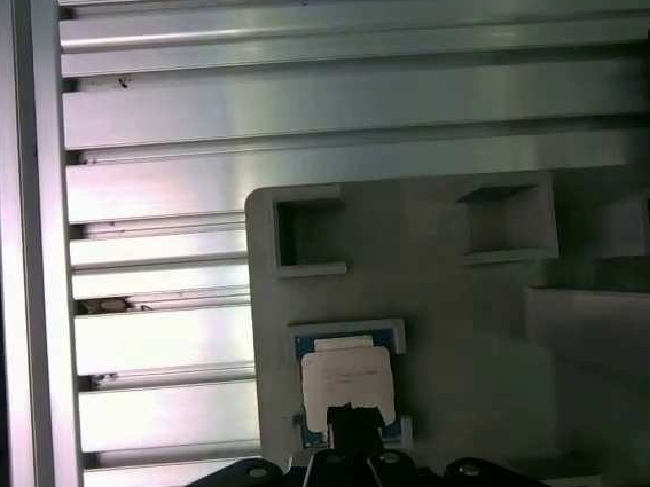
depth to the spot at (475,398) = 23.1cm
depth reading for the spot at (25,335) = 23.4cm
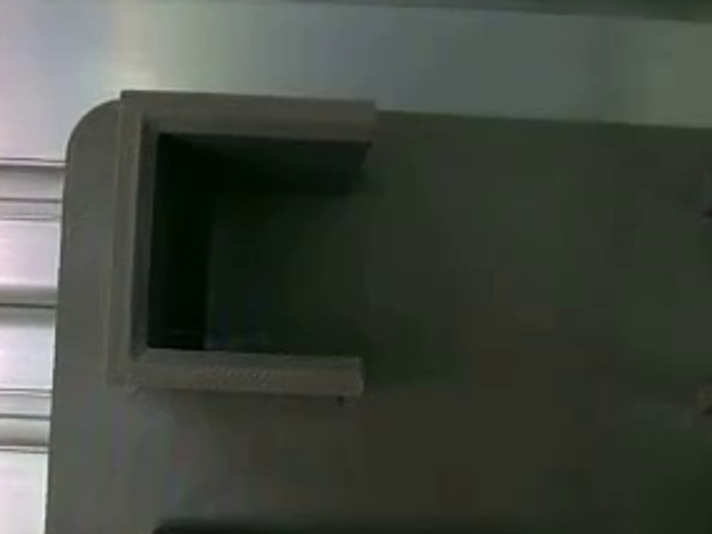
depth to the spot at (53,58) = 17.1cm
depth reading for the spot at (234,229) = 16.6cm
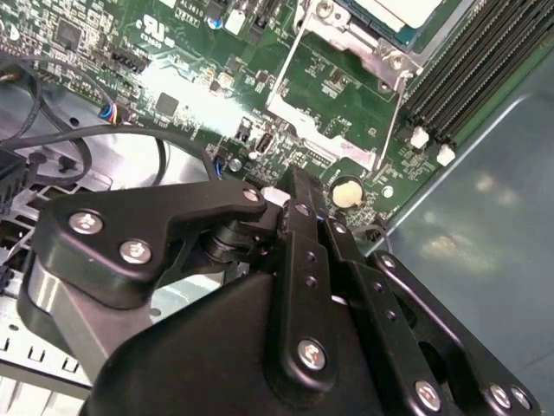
depth to the spot at (56,269) = 6.5cm
depth reading for the spot at (372,181) = 22.4cm
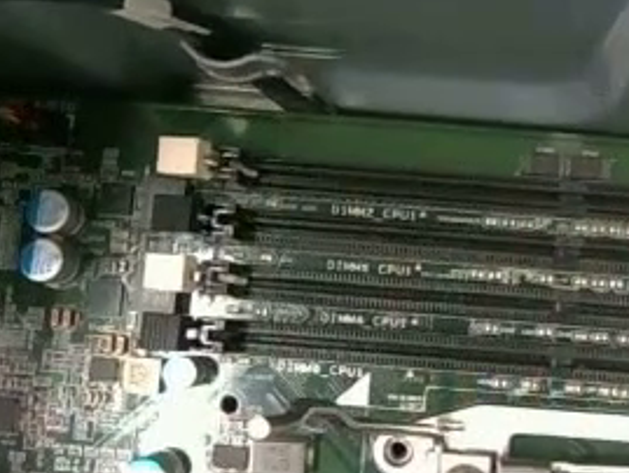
depth to the spot at (225,22) = 15.2cm
depth reading for the spot at (31,31) = 15.5cm
